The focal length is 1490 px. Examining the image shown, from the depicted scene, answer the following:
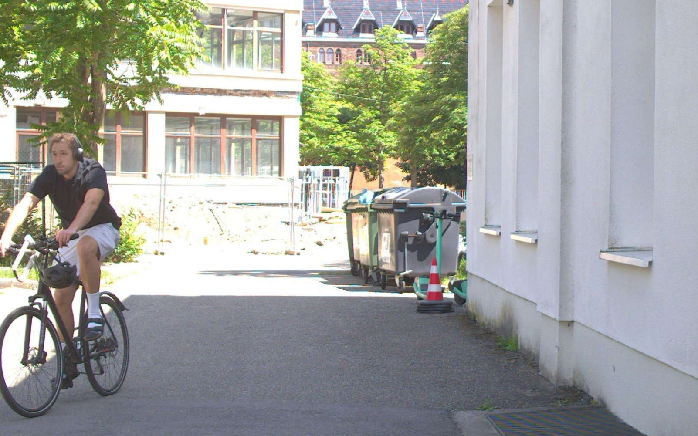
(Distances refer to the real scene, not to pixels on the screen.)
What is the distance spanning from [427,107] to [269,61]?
12.2 metres

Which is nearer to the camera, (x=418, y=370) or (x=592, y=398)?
(x=592, y=398)

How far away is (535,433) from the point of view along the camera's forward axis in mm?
9023

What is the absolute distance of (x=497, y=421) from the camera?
9472mm

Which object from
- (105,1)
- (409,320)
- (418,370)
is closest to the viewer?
(418,370)

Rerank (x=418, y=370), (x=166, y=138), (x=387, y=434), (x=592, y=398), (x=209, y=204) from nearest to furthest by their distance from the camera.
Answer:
(x=387, y=434), (x=592, y=398), (x=418, y=370), (x=209, y=204), (x=166, y=138)

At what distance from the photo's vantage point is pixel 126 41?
86.2ft

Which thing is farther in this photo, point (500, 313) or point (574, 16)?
point (500, 313)

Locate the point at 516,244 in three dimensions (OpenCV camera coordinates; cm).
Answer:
(155, 24, 1383)

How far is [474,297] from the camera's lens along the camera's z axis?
18.1 meters

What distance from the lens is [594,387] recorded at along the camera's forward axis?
10.2 meters

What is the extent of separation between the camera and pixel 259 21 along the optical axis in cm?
6417

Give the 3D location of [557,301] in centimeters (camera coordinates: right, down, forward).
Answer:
(156, 62, 1118)

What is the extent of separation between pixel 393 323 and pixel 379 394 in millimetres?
5327

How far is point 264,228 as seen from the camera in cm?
4704

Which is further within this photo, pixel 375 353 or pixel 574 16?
pixel 375 353

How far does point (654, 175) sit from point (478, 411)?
6.29ft

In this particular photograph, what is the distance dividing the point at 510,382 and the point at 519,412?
1.56 m

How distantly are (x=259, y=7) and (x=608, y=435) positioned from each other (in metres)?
51.3

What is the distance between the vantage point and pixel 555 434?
8893 mm

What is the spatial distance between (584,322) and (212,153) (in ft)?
191

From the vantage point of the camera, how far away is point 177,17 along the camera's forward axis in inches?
1093

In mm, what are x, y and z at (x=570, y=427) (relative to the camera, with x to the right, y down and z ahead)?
(1357, 1271, 9105)
